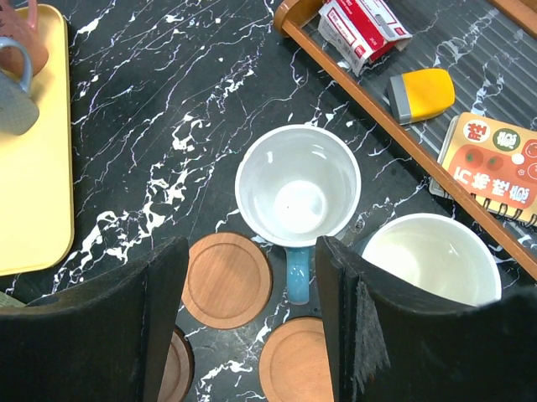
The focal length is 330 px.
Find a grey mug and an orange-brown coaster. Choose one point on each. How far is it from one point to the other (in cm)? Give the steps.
Grey mug: pixel (19, 112), depth ≈ 34.3 cm
Orange-brown coaster: pixel (228, 285), depth ≈ 30.8 cm
Difference in the image plane ≈ 28.3 cm
Depth difference = 34.3 − 30.8 = 3.5 cm
Total distance = √(difference in the image plane² + depth difference²) = √(28.3² + 3.5²) = 28.5 cm
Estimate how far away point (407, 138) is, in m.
0.28
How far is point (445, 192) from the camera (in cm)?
29.1
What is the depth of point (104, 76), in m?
0.37
